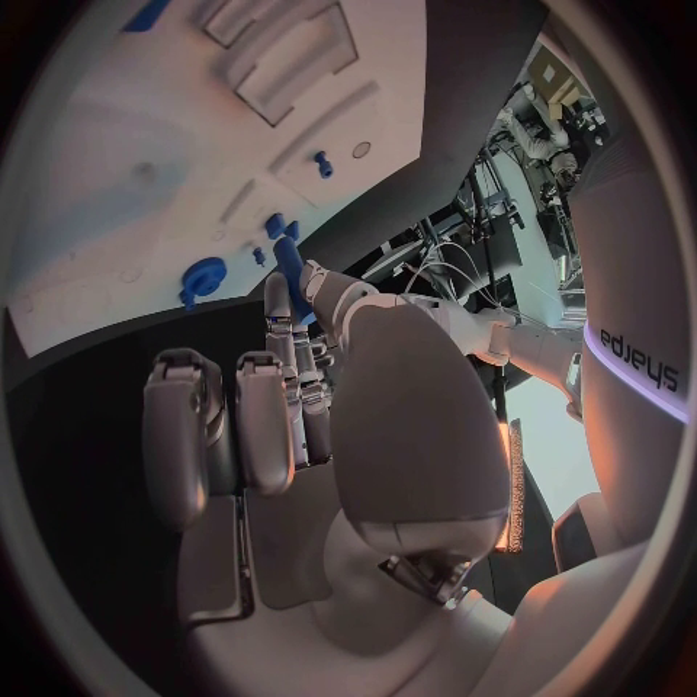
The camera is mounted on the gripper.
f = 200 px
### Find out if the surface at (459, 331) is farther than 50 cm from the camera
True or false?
false

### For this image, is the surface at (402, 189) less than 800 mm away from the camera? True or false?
true

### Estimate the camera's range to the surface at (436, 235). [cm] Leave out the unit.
112.1

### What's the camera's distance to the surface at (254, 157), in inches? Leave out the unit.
4.7

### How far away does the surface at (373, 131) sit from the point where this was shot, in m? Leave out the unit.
0.148

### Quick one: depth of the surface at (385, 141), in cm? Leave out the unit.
17.0

